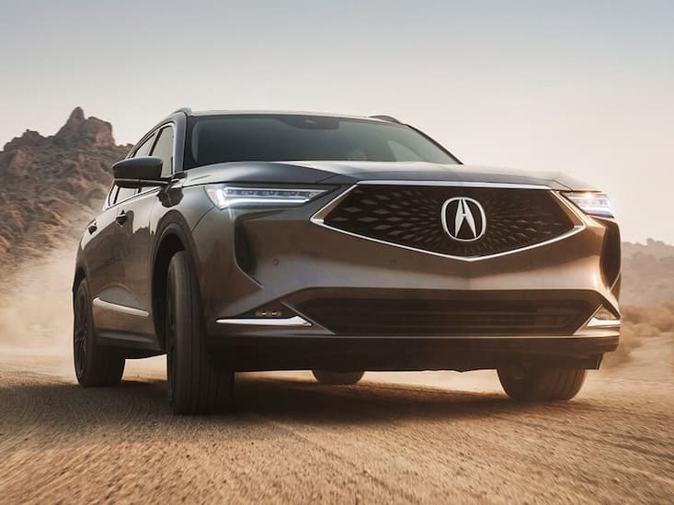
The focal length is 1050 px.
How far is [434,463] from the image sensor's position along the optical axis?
13.4ft

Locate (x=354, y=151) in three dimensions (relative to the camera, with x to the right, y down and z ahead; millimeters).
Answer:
(116, -667, 6994)

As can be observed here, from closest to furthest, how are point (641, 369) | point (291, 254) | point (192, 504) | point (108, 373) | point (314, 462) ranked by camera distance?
point (192, 504)
point (314, 462)
point (291, 254)
point (108, 373)
point (641, 369)

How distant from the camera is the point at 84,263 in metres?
8.81

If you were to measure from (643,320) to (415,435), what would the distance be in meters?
23.7

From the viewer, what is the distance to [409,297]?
5.20 metres

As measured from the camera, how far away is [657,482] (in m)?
3.74

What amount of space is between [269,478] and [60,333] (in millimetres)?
30377

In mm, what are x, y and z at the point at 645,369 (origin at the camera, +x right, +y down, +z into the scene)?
(4854, 1848, 16679)

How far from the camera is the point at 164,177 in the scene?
6.50 meters

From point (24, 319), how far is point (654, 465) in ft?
113

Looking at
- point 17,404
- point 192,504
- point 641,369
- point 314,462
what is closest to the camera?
point 192,504

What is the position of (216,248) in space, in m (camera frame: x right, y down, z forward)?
(-0.61, -0.02, 5.33)

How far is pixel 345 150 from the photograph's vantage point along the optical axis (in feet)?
22.7

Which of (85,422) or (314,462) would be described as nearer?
(314,462)

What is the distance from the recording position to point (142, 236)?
265 inches

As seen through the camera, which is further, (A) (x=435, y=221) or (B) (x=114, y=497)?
(A) (x=435, y=221)

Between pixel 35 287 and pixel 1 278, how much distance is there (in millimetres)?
2592

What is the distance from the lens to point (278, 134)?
689cm

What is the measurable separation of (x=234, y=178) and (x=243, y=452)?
5.21 ft

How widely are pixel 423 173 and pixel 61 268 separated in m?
65.0

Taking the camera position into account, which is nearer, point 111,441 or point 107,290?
point 111,441

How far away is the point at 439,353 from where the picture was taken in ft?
17.5
